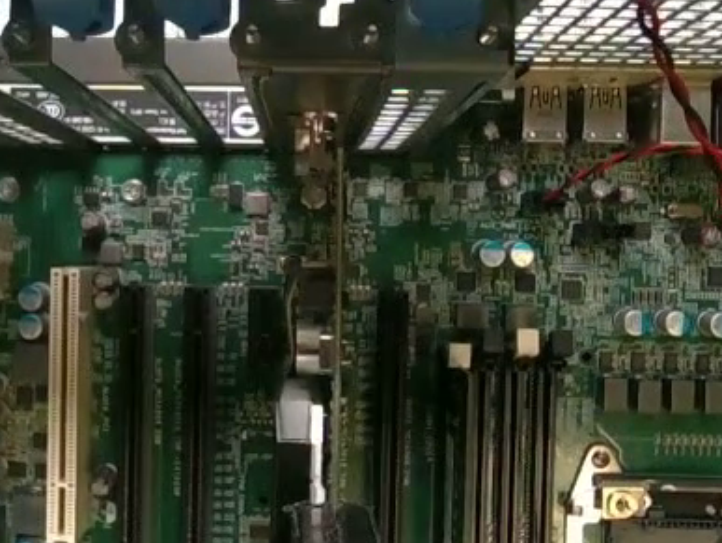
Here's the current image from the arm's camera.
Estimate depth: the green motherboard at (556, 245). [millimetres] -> Approx. 244 mm.
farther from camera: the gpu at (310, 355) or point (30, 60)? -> The gpu at (310, 355).
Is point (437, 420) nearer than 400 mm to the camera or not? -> Yes.
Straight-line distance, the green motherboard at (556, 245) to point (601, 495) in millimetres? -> Approx. 80 mm.
